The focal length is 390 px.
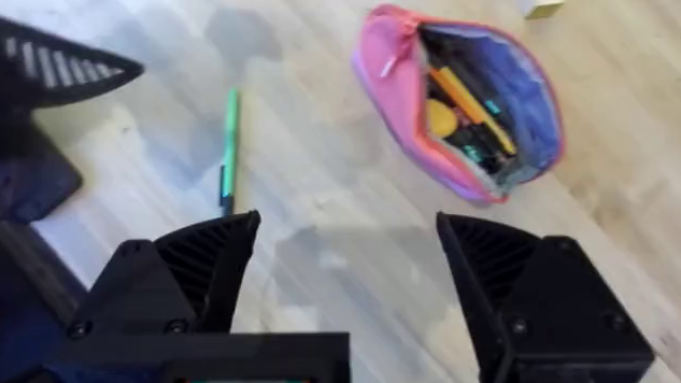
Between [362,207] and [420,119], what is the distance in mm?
117

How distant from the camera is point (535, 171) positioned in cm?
37.0

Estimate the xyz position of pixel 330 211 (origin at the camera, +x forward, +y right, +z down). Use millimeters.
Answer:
(416, -10, 21)

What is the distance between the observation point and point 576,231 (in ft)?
1.358

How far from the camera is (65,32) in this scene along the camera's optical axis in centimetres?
42.2

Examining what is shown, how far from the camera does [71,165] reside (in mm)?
412

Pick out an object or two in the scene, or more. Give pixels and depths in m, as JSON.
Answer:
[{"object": "pen", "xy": [229, 150], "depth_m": 0.410}, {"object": "bag", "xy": [458, 101], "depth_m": 0.382}]

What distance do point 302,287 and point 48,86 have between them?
0.283m

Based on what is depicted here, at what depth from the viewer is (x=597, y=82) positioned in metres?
0.422

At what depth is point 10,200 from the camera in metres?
0.405

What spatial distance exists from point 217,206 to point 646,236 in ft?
1.487

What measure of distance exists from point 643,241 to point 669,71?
18.8 centimetres

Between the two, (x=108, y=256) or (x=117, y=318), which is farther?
(x=108, y=256)

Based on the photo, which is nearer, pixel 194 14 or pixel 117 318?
pixel 117 318

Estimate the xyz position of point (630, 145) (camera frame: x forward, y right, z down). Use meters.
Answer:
(0.418, 0.312, -0.049)

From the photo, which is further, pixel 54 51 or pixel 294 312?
pixel 294 312

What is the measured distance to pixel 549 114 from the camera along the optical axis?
0.335 metres

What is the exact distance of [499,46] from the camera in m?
0.335
